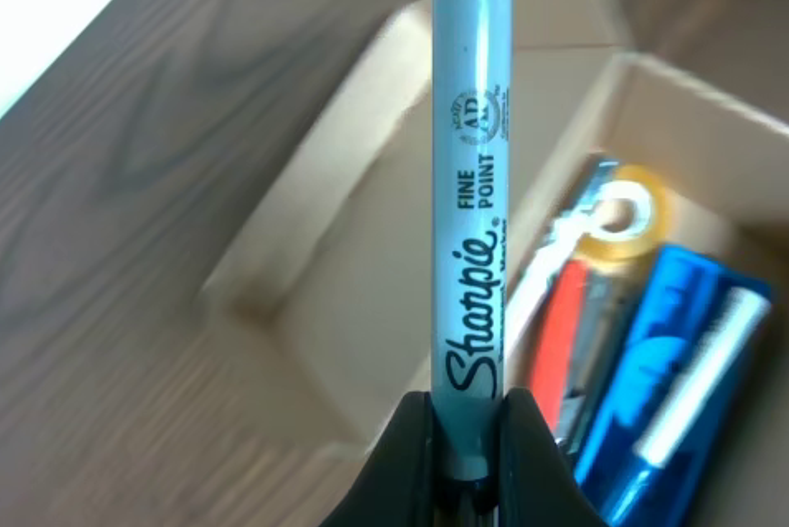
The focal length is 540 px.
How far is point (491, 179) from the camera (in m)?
0.076
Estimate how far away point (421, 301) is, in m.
0.222
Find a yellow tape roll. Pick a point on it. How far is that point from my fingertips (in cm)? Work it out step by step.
Where the fingertips would meet: pixel (452, 422), depth ≈ 9.5 cm
Yellow tape roll: pixel (628, 230), depth ≈ 29.2 cm
Forward = object depth - fingertip depth = 29.2 - 9.5 = 19.7 cm
Right of the fingertips ≈ 9.4 cm
Down from the fingertips ≈ -3.5 cm
Total distance = √(forward² + right² + down²) = √(19.7² + 9.4² + (-3.5)²) = 22.1 cm
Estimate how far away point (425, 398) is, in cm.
8.8
